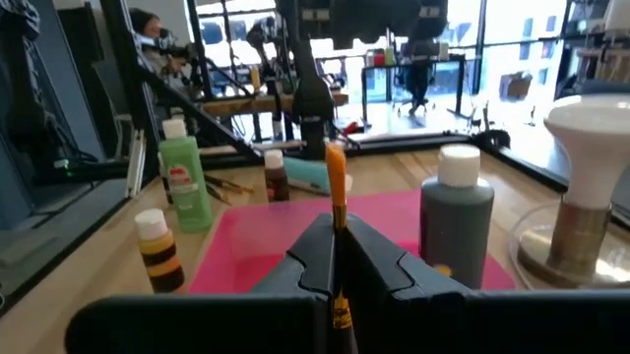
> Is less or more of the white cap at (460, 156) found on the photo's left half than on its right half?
less
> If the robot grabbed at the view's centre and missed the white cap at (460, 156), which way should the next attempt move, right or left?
right
